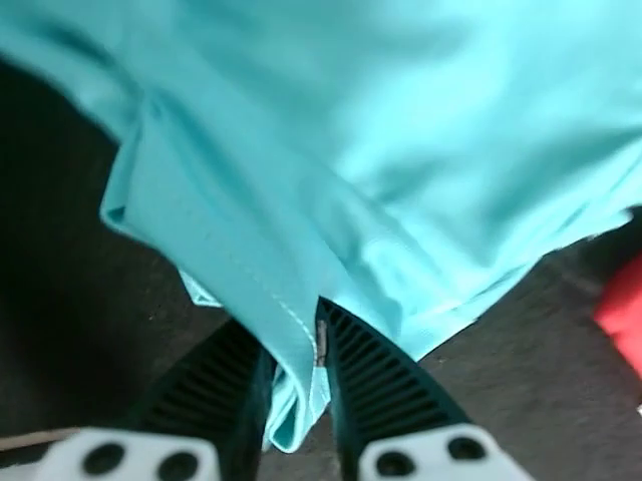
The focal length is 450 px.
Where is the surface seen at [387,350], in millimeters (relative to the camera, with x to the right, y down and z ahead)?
(16, 26, 102)

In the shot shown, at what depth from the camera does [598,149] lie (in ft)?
0.51

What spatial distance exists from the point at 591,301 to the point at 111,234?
0.656ft

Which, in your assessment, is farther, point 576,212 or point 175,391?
point 576,212

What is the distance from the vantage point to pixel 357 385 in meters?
0.09

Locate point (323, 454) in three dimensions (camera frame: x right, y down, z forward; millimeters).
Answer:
(3, 107, 222)

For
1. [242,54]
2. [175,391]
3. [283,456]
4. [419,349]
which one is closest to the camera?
[175,391]

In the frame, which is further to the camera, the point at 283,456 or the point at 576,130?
the point at 283,456

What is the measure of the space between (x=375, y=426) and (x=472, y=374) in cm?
14.2

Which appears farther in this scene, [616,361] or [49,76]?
[616,361]

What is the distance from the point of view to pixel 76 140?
164mm

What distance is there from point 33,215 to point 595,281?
227 millimetres

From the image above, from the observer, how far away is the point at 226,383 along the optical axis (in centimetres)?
9.5

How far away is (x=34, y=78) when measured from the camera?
0.512 feet

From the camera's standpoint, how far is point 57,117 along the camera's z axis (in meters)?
0.16

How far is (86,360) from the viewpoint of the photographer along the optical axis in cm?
19.8

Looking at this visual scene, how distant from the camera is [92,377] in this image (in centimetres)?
20.2

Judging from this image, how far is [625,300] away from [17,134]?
234mm

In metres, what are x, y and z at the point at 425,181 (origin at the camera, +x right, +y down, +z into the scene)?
(0.038, -0.019, 0.160)

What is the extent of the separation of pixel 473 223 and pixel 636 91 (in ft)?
0.22

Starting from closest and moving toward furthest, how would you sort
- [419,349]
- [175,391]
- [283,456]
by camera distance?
[175,391]
[419,349]
[283,456]

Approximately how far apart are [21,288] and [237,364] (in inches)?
5.19

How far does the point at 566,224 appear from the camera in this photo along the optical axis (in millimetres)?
167
